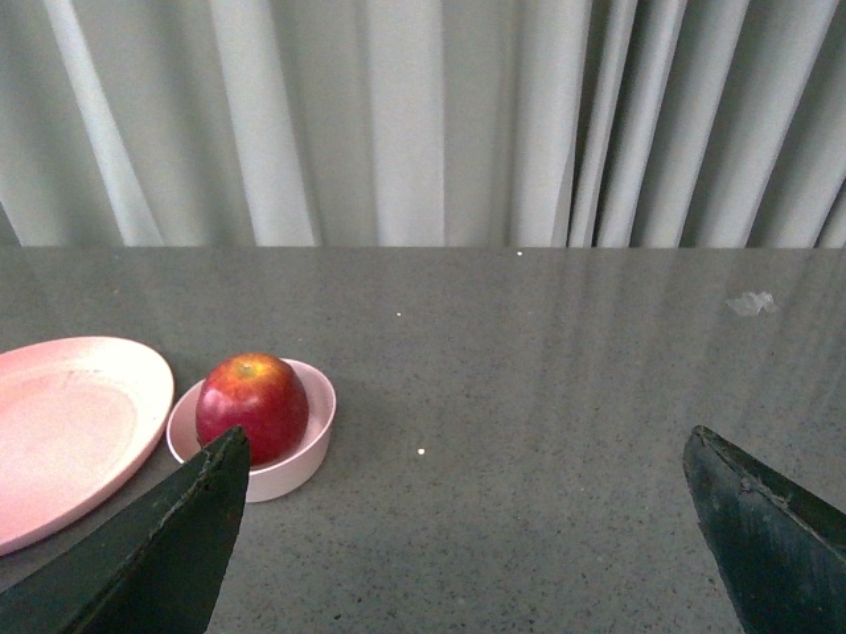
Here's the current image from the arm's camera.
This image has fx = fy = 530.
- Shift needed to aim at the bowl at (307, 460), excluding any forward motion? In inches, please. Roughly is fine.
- Left by 4 inches; down by 8 inches
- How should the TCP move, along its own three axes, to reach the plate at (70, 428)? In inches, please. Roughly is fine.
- Left by 12 inches; down by 9 inches; forward by 10 inches
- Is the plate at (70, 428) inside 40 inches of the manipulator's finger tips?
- Yep
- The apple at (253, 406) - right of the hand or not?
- Nope
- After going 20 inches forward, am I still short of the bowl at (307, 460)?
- Nope
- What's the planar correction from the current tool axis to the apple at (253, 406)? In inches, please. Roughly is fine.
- Left by 5 inches; down by 6 inches
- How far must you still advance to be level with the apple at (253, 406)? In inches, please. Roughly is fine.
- 8 inches
